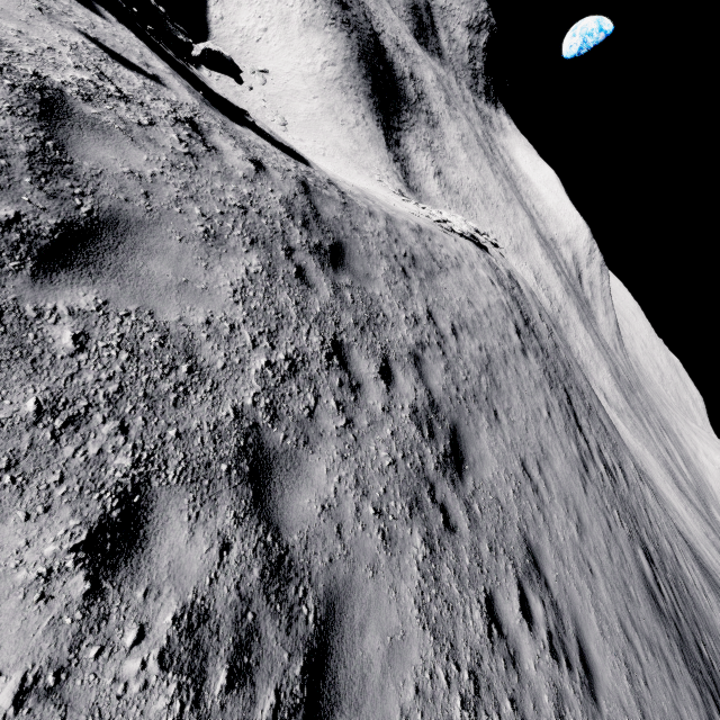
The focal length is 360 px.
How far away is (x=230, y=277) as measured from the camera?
4246 millimetres

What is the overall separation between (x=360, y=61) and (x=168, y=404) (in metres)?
83.3

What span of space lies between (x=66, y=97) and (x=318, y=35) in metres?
75.6

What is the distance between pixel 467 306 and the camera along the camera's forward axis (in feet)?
37.7

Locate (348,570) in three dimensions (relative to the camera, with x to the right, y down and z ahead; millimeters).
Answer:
(-115, 2054, 3506)

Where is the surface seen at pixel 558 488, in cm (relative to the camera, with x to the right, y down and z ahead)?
(520, 337, 942)

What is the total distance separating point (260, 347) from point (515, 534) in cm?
562

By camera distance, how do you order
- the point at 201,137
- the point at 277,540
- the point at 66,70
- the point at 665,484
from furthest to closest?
1. the point at 665,484
2. the point at 201,137
3. the point at 66,70
4. the point at 277,540

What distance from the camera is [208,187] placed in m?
4.76

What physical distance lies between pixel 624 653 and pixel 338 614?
8.13 meters

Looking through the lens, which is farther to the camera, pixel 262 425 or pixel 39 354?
pixel 262 425

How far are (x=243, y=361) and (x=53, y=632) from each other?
2.39 metres

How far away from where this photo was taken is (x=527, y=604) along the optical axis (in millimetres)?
5605

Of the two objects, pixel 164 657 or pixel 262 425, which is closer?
pixel 164 657

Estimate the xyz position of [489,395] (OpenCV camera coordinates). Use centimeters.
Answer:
(323, 88, 894)

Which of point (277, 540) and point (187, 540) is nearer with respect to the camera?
point (187, 540)

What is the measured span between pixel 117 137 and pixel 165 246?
57.5 inches

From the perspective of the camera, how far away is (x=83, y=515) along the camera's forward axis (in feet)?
7.45

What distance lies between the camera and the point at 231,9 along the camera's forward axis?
175 ft

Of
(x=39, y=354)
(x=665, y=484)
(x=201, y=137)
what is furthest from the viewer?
(x=665, y=484)

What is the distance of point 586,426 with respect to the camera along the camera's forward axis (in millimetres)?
16609

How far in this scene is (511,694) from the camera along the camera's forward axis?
172 inches

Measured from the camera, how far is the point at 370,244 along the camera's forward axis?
8.19 metres
